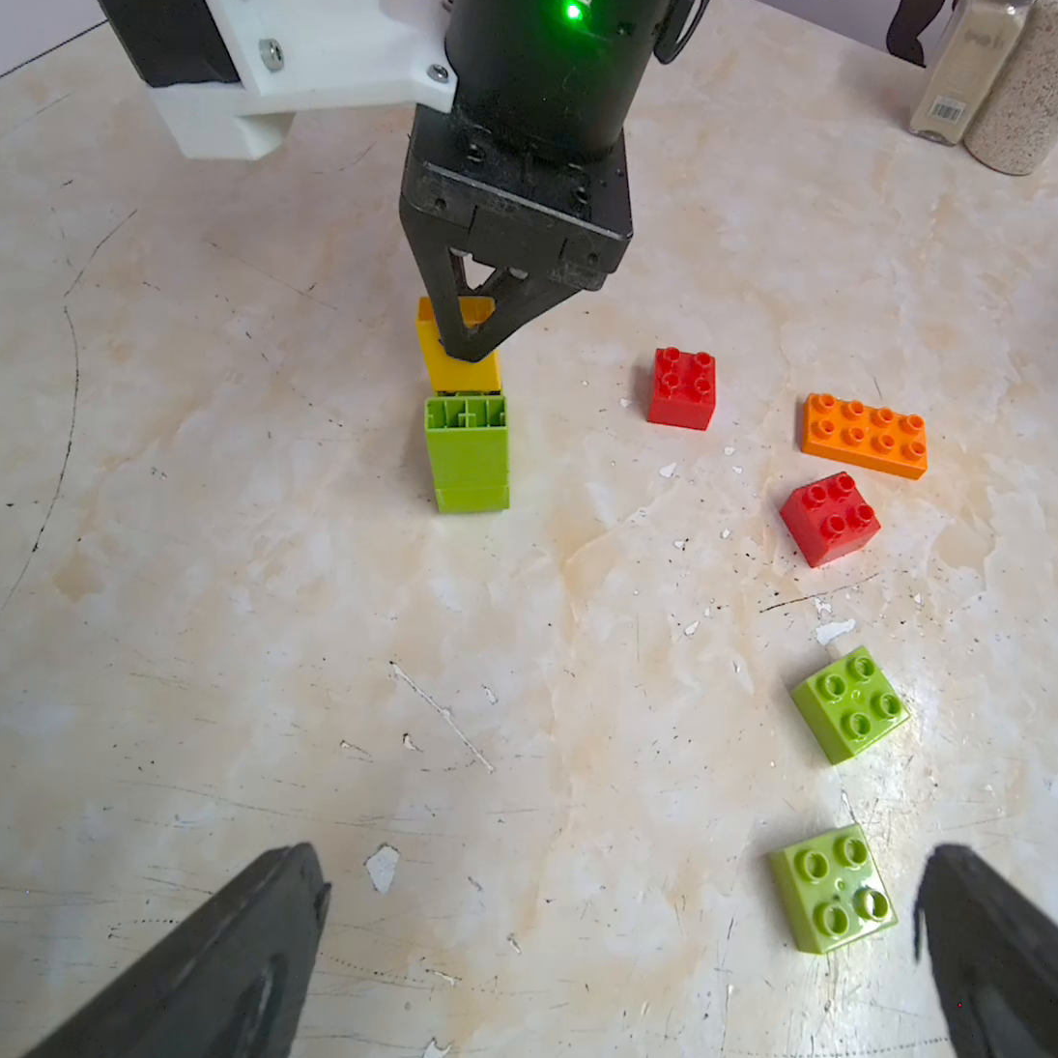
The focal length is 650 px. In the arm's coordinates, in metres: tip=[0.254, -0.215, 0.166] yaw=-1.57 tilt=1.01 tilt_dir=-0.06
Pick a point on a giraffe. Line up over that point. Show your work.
Giraffe: at (468, 453)
Going straight down, the gripper lands at: (564, 914)
Gap right in the image ≈ -0.046 m
Gap up in the image ≈ 0.150 m
Image right, in the arm's axes = (cos(yaw), sin(yaw)) = (cos(-1.57), sin(-1.57)) = (0.001, -1.000)
Image up, in the arm's axes = (-sin(yaw), cos(yaw)) = (1.000, 0.001)
Move = gap right · image right + gap up · image up = -0.046 · (0.001, -1.000) + 0.150 · (1.000, 0.001) = (0.150, 0.046) m
Target = tip + move = (0.254, -0.215) + (0.150, 0.046) = (0.404, -0.169) m
Distance to move = √(0.150² + 0.046²) = 0.157 m
Already lined up (within 0.02 m)? 0.157 ≥ 0.02, so no
